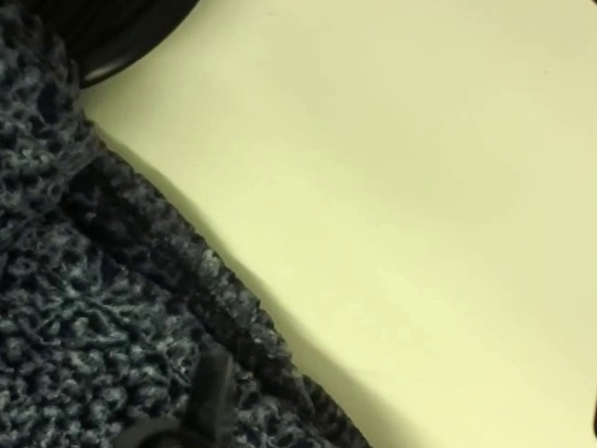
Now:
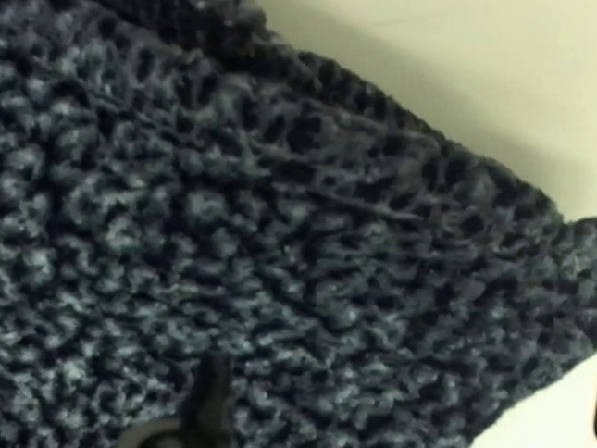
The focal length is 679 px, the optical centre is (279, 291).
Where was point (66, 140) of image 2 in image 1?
[144, 391]
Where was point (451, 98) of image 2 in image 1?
[385, 426]
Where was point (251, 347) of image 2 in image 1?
out of view
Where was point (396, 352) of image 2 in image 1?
out of view
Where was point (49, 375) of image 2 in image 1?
out of view
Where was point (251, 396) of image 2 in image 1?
out of view
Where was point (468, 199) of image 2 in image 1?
out of view
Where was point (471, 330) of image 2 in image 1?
out of view
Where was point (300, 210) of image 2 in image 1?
out of view
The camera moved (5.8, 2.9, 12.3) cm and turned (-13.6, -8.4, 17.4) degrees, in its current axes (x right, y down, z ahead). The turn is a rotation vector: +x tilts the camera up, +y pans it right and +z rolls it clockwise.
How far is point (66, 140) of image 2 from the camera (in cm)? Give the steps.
In image 1: (144, 391)
Lens distortion: small
With the camera's turn undone = (144, 391) rotated by (13.6, 8.4, -17.4) degrees = (256, 251)
Shift in x = 256 - 66 = 190 px
Pixels from centre = 256 - 279 = -23 px
Depth = (focal length * move right - pixels from centre * move ahead) / shift = (679 * 5.8 - (-23) * 12.3) / 190 = (3938.2 - (-282.9)) / 190 = 4221.1 / 190 = 22.2 cm
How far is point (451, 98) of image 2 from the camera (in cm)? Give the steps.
In image 1: (385, 426)
Lens distortion: small
With the camera's turn undone = (385, 426) rotated by (13.6, 8.4, -17.4) degrees = (499, 213)
Shift in y = 213 - 98 = 115 px
Pixels from centre = 213 - 291 = -78 px
Depth = (focal length * move down - pixels from centre * move ahead) / shift = (679 * 2.9 - (-78) * 12.3) / 115 = (1969.1 - (-959.4)) / 115 = 2928.5 / 115 = 25.5 cm
